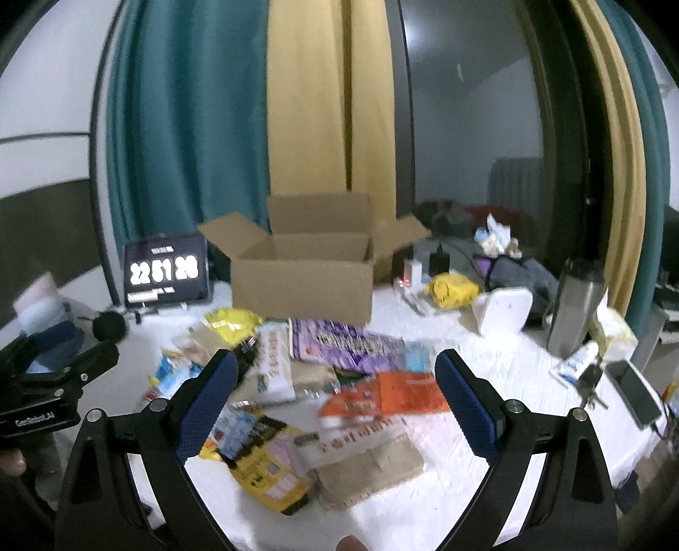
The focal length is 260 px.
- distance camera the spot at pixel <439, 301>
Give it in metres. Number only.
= 0.479
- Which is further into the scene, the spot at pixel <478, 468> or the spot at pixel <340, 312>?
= spot at pixel <340, 312>
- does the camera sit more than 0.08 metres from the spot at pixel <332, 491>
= yes
